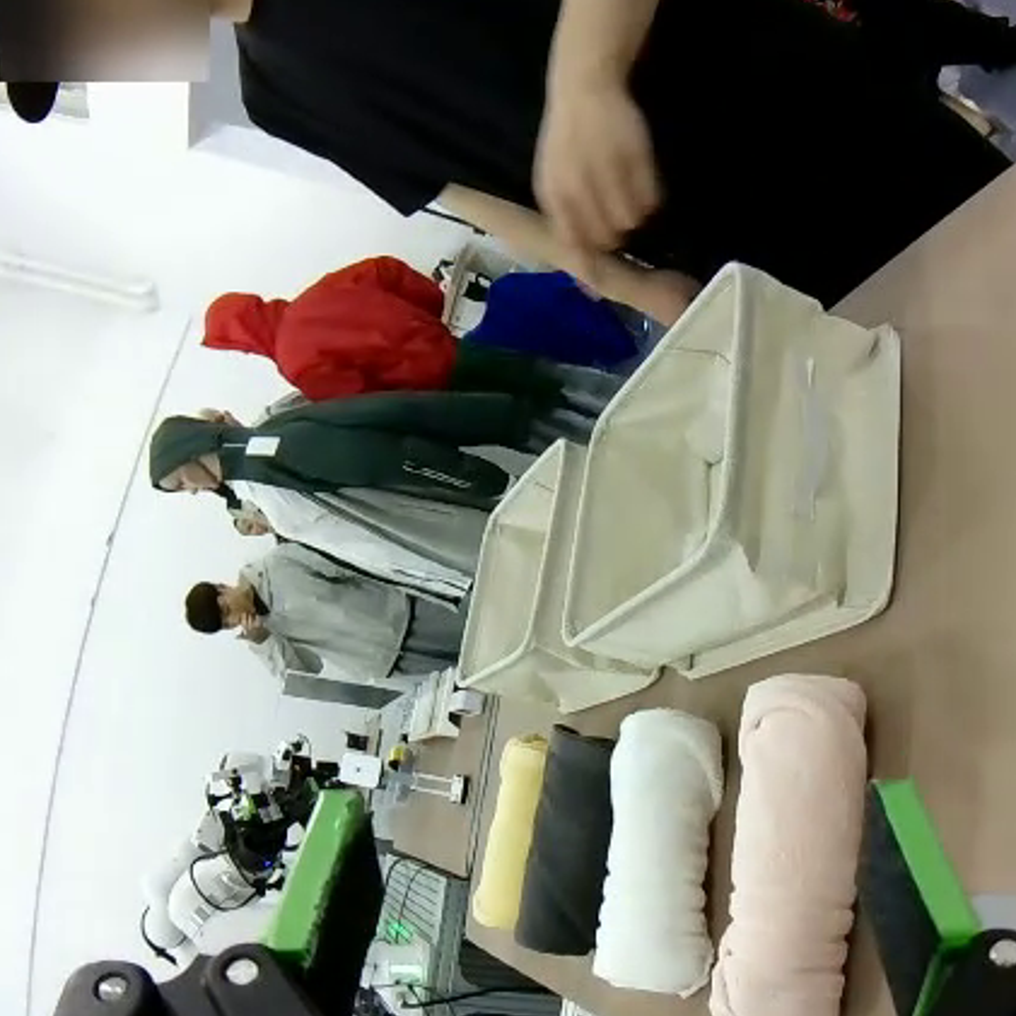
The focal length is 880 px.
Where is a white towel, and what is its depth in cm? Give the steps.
Position in the image: (660, 855)
Edges: (650, 990), (674, 711)
Apparent size = √((674 − 650)² + (990 − 711)²) = 280 px
True size ≈ 20.6 cm
Depth = focal length × true size ÷ apparent size = 880 × 20.6 ÷ 280 = 64.7 cm
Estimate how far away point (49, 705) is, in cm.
360.4
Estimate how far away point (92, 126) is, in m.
2.927
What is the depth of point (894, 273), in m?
0.614
